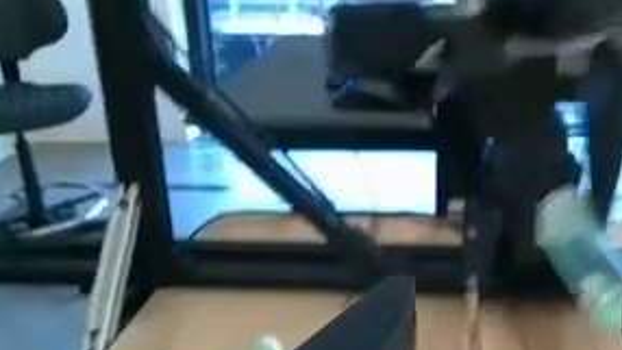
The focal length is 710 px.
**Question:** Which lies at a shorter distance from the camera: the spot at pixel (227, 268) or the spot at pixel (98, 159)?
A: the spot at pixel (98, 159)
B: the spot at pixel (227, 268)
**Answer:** B

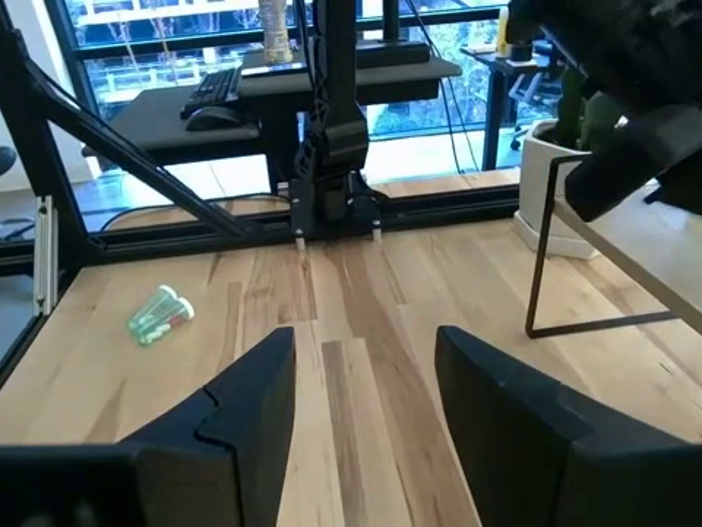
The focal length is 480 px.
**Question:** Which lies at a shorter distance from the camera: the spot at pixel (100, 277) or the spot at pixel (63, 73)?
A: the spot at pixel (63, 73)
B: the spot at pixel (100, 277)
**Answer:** B

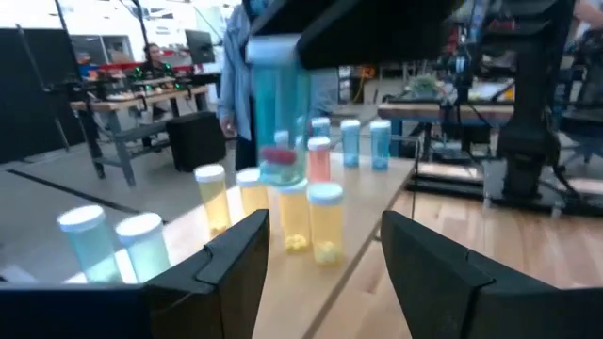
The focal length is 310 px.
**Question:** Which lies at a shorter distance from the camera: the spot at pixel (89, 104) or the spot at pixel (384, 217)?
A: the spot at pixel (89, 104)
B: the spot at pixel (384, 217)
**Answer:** B

